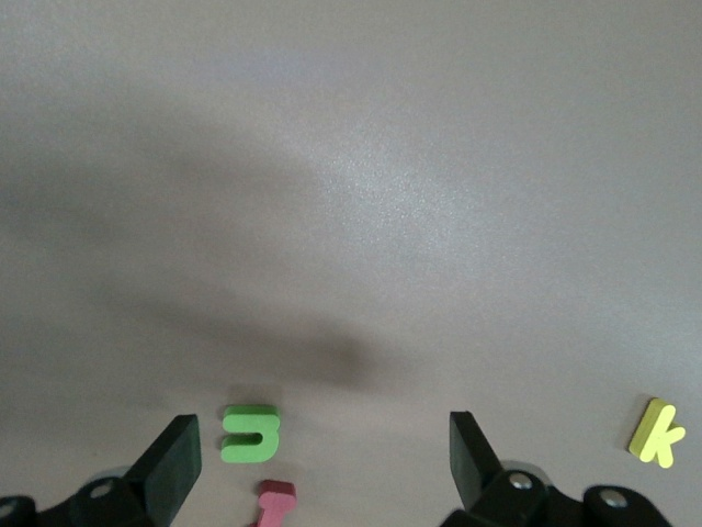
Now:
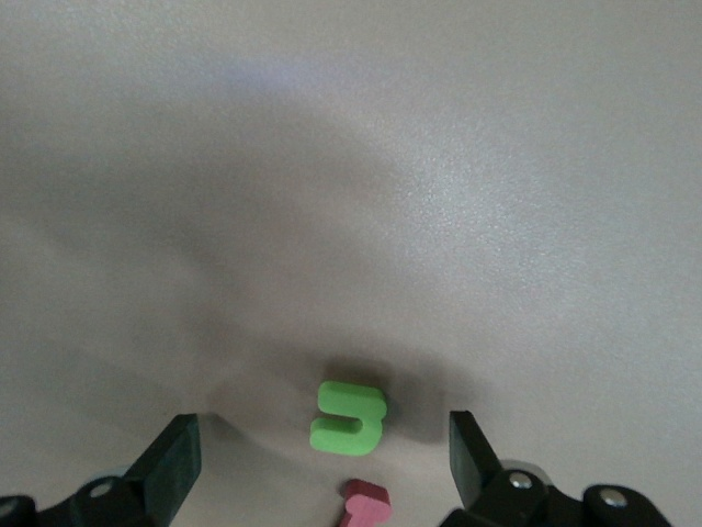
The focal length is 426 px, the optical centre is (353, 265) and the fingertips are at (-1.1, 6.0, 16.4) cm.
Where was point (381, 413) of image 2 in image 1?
[276, 425]
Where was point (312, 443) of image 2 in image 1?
[222, 457]
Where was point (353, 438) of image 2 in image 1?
[256, 448]
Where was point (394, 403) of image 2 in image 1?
[288, 414]
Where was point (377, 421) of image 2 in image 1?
[274, 432]
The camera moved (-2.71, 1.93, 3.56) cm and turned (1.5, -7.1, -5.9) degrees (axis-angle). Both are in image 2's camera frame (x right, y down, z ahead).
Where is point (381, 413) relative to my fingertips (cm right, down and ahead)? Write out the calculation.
Same point in image 1: (276, 425)
Lens distortion: small
Corrected for the turn = (276, 425) rotated by (-1.5, 7.1, 5.9) degrees = (313, 429)
Disparity in x = 313 − 381 = -68 px
Pixels from centre = 313 − 353 = -40 px
Depth = (focal length × move right − pixels from centre × move ahead) ÷ disparity = (426 × (-2.71) − (-40) × 3.56) ÷ (-68) = (-1154.46 − (-142.4)) ÷ (-68) = -1012.06 ÷ (-68) = 14.9 cm
Right of the camera = (x − centre x) × depth ÷ focal length = (381 − 353) × 14.9 ÷ 426 = 1.0 cm
Down from the camera = (y − centre y) × depth ÷ focal length = (413 − 265) × 14.9 ÷ 426 = 5.2 cm
From the fingertips = (right, down, depth) − fingertips = (1.0, 5.2, 14.9) − (-1.1, 6.0, 16.4) = (2.1, -0.8, -1.5) cm
Would the fingertips close on that exact spot? maybe
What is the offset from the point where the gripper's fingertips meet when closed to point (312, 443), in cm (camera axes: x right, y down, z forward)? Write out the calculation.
Same point in image 1: (222, 457)
Lens distortion: small
Corrected for the turn = (222, 457) rotated by (-1.5, 7.1, 5.9) degrees = (258, 452)
Disparity in x = 258 − 312 = -54 px
Pixels from centre = 258 − 353 = -95 px
Depth = (focal length × move right − pixels from centre × move ahead) ÷ disparity = (426 × (-2.71) − (-95) × 3.56) ÷ (-54) = (-1154.46 − (-338.2)) ÷ (-54) = -816.26 ÷ (-54) = 15.1 cm
Right of the camera = (x − centre x) × depth ÷ focal length = (312 − 353) × 15.1 ÷ 426 = -1.5 cm
Down from the camera = (y − centre y) × depth ÷ focal length = (443 − 265) × 15.1 ÷ 426 = 6.3 cm
From the fingertips = (right, down, depth) − fingertips = (-1.5, 6.3, 15.1) − (-1.1, 6.0, 16.4) = (-0.4, 0.3, -1.3) cm
Would the fingertips close on that exact spot? yes
